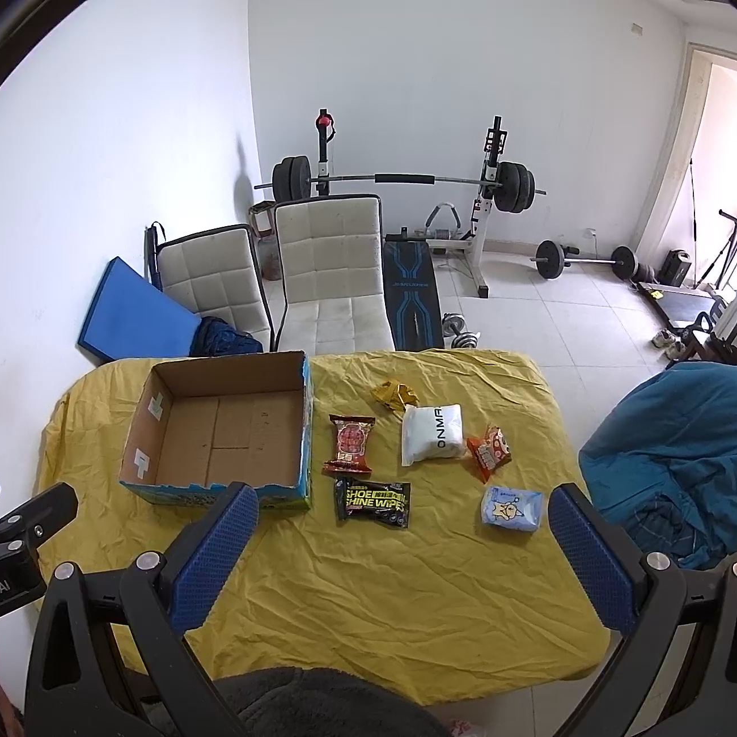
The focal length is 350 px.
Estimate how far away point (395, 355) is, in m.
0.781
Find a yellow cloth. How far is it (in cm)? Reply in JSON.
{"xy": [450, 608], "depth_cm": 45.6}
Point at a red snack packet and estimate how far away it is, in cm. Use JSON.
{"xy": [353, 431], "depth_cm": 62.7}
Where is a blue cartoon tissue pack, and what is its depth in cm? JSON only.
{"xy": [507, 508], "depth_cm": 52.2}
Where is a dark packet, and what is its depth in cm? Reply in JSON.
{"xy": [381, 502], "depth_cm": 55.2}
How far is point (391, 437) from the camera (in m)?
0.649
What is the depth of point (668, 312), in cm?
215.6
